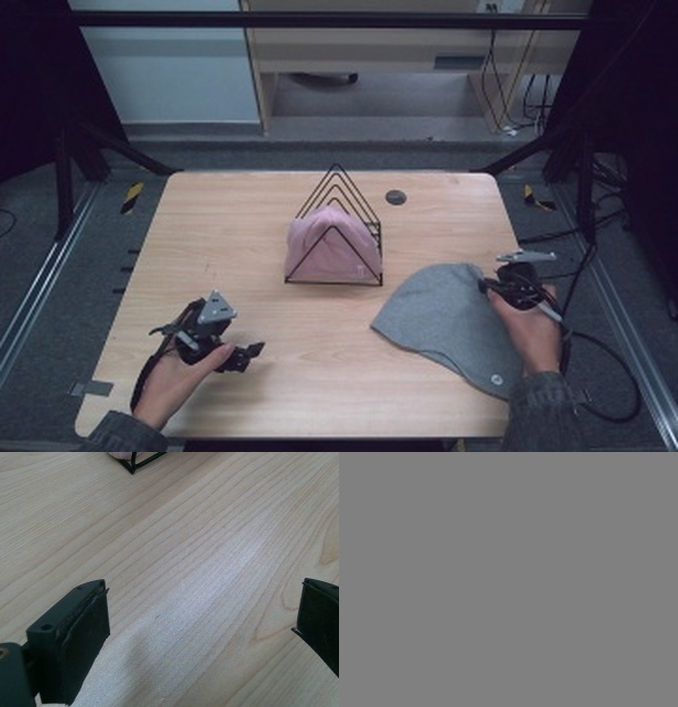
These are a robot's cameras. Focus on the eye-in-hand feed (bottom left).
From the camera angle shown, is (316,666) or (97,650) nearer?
(97,650)

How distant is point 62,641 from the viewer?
0.213 feet

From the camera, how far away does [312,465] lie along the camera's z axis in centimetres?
19.0

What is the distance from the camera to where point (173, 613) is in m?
0.14

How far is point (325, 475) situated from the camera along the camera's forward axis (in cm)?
18.5

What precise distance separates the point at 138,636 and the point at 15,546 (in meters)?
0.11

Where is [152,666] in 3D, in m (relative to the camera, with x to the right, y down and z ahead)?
(-0.009, 0.047, 0.130)

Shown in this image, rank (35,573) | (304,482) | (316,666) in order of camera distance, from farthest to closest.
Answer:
(304,482) > (35,573) > (316,666)

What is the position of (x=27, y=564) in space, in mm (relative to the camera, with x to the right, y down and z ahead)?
(-94, -10, 160)

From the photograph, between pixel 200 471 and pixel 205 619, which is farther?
pixel 200 471

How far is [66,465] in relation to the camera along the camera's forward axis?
0.20m

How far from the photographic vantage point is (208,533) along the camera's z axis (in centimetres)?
16.5

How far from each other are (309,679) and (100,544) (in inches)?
5.90

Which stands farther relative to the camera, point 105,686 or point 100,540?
point 100,540

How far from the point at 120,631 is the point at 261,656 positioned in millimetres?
80

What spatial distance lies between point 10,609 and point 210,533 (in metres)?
0.14

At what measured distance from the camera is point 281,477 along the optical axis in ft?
0.61

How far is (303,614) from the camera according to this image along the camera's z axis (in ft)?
0.30

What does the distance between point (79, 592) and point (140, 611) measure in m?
0.07

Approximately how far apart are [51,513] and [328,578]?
197mm

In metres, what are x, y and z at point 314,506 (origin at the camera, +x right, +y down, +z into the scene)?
(0.107, -0.054, 0.172)

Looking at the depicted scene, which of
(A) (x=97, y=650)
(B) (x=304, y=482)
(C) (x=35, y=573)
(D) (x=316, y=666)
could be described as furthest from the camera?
(B) (x=304, y=482)

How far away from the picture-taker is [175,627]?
0.454 ft
